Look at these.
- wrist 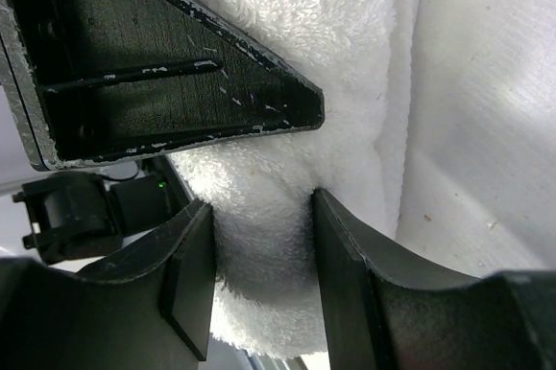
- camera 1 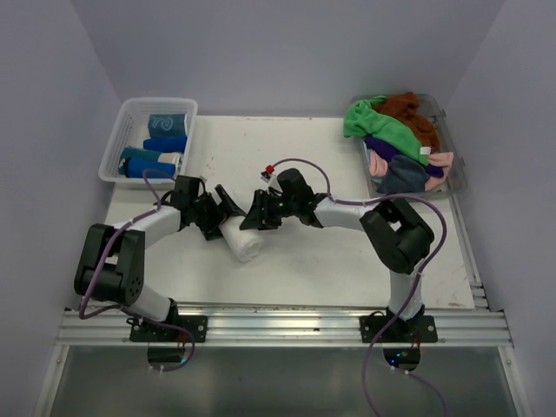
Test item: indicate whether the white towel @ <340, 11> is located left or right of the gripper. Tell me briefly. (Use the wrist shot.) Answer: Right for the white towel @ <340, 11>.
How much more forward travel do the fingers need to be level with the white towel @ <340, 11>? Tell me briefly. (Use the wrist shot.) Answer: 3.7 centimetres.
